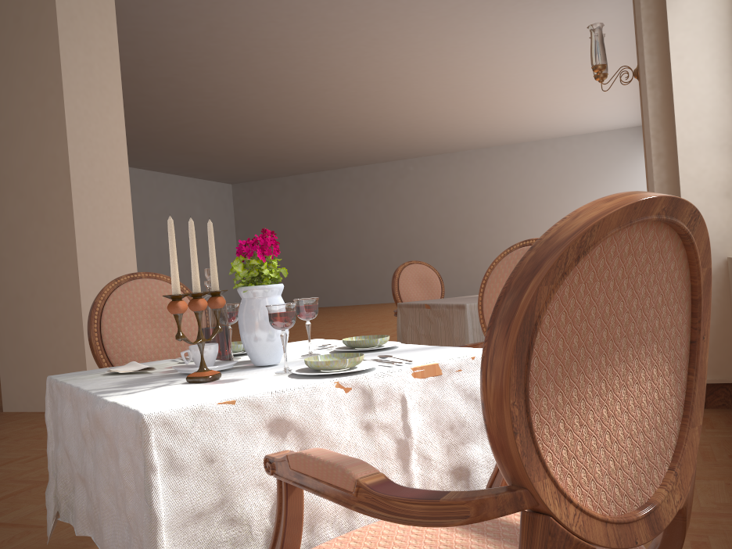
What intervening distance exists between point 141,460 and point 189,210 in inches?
750

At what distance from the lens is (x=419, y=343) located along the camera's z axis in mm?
3877

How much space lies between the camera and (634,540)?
0.80 meters

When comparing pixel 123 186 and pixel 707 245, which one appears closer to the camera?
pixel 707 245

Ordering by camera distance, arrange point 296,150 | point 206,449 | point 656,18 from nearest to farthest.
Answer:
point 206,449 → point 656,18 → point 296,150

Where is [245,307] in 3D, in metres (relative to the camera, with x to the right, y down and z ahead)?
(-0.26, 0.07, 1.48)

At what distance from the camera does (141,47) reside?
351 inches

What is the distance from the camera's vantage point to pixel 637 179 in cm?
1736

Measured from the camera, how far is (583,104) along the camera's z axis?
1437 cm

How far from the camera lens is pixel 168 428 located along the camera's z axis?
106cm

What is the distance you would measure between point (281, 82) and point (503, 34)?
354 cm

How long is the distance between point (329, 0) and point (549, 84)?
5.89 m

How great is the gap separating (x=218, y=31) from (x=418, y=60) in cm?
321

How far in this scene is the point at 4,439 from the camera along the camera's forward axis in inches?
172

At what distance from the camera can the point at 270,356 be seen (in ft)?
4.88

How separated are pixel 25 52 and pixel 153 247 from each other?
12.9 meters

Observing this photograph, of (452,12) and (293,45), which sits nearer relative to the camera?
(452,12)

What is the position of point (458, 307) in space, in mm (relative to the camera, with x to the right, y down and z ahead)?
(465, 167, 3486)

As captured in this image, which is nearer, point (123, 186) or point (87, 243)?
point (87, 243)

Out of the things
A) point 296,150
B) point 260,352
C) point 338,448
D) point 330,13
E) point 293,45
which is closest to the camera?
point 338,448

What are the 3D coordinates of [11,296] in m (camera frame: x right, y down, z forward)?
(-2.79, 0.18, 5.44)

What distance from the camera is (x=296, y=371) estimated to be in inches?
52.5

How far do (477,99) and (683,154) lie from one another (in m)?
9.87
